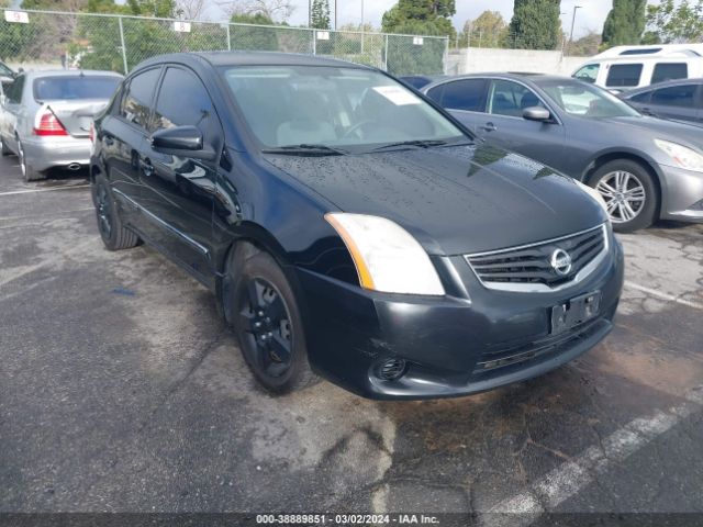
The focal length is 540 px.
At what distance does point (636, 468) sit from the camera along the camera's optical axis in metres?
2.22

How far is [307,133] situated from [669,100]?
7.28 meters

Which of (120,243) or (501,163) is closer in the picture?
(501,163)

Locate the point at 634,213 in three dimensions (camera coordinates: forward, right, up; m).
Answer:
(5.26, 2.74, 0.48)

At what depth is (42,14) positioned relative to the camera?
583 inches

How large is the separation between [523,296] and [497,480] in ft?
2.40

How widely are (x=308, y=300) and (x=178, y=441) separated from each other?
0.85m

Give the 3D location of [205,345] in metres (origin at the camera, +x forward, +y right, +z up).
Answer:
(3.18, -0.85, -0.48)

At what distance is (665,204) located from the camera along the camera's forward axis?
16.5 ft

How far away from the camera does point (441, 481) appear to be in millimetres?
2129

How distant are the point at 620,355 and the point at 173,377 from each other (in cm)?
248

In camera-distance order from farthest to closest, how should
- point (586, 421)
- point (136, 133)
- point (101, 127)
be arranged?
point (101, 127), point (136, 133), point (586, 421)

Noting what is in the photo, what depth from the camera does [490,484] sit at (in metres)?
2.12

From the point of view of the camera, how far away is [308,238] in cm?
219

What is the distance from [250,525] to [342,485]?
14.7 inches

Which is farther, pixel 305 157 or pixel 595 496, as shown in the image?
pixel 305 157

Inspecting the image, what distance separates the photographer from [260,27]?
54.8 feet

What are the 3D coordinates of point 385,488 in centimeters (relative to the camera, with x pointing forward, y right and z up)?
(210, 13, -87)

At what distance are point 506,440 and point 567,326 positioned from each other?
0.56 m

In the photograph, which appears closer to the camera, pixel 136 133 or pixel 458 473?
pixel 458 473

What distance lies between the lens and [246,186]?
254 centimetres

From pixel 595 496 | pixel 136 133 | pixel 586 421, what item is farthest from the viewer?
pixel 136 133

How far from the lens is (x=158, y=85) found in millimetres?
3664
